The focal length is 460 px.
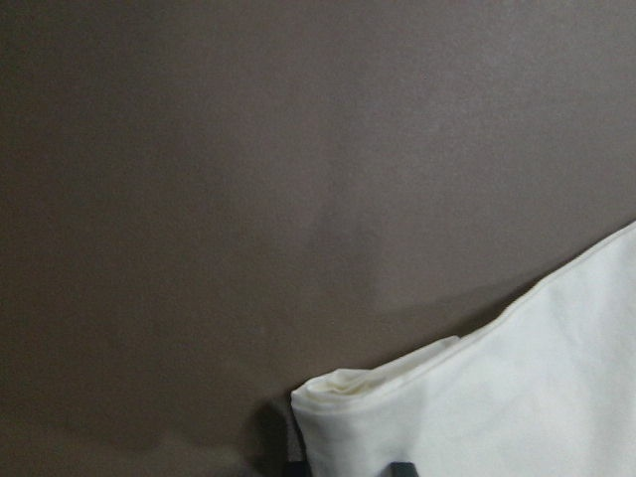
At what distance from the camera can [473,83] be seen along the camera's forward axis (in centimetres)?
18.2

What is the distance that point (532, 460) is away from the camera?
0.186 m

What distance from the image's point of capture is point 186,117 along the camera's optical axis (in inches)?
6.03

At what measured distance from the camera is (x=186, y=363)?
155 mm

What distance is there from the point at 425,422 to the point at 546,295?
75mm

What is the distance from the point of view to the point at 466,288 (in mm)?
183

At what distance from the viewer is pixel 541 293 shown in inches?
7.54

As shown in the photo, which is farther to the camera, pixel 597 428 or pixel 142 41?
pixel 597 428

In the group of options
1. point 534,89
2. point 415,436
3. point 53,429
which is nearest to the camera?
point 53,429

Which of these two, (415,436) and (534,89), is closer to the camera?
(415,436)

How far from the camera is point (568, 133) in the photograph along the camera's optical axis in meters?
0.195

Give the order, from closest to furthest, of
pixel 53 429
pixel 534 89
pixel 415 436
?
1. pixel 53 429
2. pixel 415 436
3. pixel 534 89

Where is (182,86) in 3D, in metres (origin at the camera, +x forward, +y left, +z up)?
(0.152, 0.045, 0.051)

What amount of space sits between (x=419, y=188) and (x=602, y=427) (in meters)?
0.134

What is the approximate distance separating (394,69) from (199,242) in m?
0.096

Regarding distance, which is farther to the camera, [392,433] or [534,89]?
[534,89]

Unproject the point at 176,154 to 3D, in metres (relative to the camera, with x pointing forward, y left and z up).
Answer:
(0.153, 0.047, 0.029)

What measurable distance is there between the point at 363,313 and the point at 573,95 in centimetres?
13.0

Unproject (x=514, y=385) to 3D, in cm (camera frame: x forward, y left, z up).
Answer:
(18.5, -7.8, -5.8)

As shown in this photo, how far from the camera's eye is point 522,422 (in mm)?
185

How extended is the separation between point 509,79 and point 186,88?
0.126 metres

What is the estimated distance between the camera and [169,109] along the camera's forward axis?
0.152 meters
